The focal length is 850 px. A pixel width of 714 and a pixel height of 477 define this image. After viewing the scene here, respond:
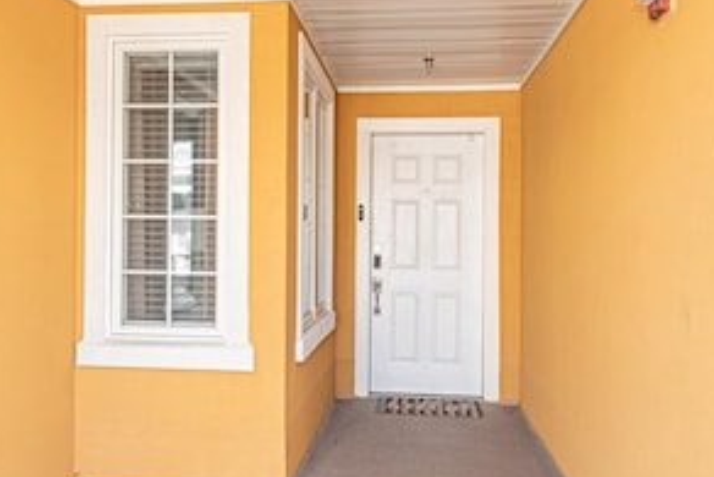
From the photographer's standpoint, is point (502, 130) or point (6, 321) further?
point (502, 130)

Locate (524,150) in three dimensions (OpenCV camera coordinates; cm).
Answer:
(108, -58, 594)

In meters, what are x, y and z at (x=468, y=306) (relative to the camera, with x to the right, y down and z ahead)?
(0.76, 0.49, 6.20)

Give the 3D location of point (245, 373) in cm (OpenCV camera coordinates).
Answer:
(-50, 60, 378)

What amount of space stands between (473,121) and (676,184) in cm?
372

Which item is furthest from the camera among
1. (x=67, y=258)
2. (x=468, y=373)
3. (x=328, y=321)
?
(x=468, y=373)

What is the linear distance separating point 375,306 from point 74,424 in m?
2.83

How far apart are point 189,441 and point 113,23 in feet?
6.39

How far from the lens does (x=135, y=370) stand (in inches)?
148

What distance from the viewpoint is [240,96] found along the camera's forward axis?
3817mm

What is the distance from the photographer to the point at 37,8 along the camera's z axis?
3371 mm

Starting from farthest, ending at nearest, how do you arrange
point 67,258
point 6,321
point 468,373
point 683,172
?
point 468,373, point 67,258, point 6,321, point 683,172

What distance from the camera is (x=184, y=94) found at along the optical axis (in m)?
3.89

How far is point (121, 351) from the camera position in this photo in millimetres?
3757

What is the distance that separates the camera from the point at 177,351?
12.4 ft

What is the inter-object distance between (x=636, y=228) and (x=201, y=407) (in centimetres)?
197

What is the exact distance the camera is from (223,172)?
3822 mm

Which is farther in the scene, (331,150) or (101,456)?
(331,150)

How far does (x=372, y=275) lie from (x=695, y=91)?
393 cm

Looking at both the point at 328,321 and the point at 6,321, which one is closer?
the point at 6,321

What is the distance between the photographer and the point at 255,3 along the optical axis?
12.6 ft

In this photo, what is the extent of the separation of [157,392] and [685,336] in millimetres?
2261

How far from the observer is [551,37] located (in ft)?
15.5
